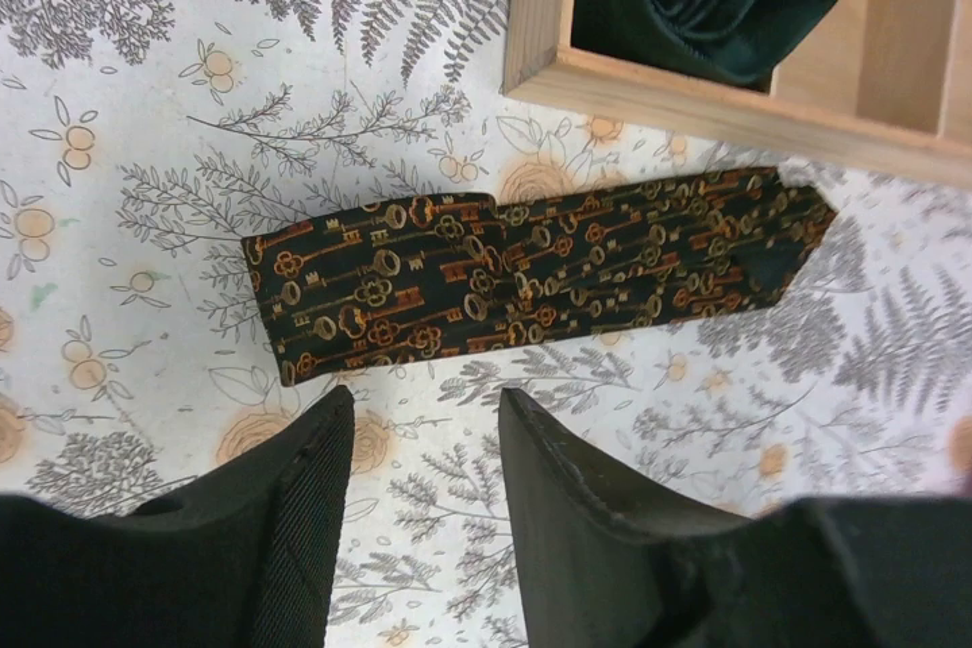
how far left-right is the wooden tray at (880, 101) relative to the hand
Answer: I'd say 253mm right.
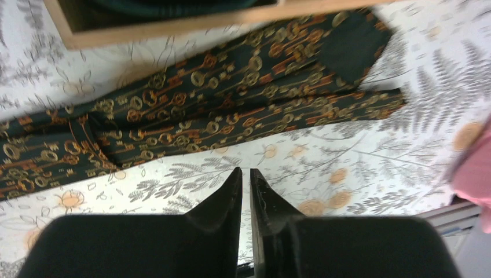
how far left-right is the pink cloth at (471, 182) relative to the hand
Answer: I'd say 271mm right.
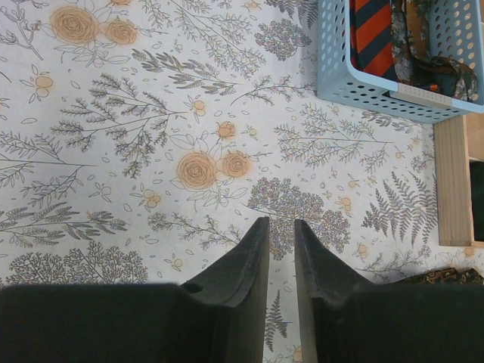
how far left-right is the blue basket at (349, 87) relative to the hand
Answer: I'd say 70mm right.
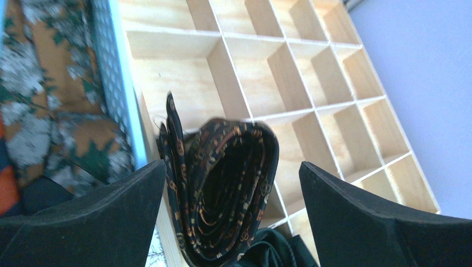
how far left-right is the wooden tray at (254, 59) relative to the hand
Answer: I'd say 27mm right.
